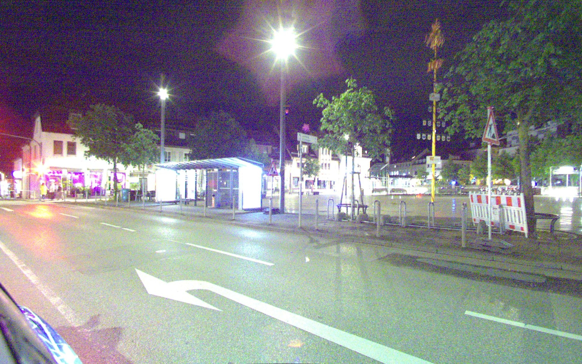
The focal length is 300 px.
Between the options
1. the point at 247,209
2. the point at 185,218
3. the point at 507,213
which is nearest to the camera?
the point at 507,213

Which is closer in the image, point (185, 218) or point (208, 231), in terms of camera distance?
point (208, 231)

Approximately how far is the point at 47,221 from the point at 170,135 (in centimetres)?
3234

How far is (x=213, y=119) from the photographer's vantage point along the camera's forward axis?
34.0 meters

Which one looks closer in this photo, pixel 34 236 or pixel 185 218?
pixel 34 236

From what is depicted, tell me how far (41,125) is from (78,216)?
29258 millimetres

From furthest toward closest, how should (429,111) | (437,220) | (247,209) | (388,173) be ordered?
(388,173) → (429,111) → (247,209) → (437,220)

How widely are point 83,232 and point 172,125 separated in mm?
35695

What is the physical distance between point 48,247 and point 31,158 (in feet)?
143

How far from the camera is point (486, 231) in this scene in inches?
321

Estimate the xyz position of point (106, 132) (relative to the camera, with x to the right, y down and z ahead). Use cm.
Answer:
(-1476, -389, 2486)

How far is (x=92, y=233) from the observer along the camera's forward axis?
29.9 feet

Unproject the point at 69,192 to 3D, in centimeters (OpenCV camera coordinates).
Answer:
(-2414, 129, 3371)

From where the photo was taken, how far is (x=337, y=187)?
60.9m

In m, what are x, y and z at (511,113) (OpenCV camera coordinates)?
(5.97, -1.73, 8.02)

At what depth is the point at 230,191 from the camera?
60.6 ft

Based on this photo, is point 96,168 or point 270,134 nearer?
point 96,168

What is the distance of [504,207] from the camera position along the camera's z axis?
8.20 metres

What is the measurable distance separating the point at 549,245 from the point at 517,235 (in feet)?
3.43

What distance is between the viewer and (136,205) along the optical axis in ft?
69.8

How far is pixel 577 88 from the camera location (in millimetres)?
7155

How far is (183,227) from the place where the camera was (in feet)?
34.6

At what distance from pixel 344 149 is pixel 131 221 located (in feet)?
30.3
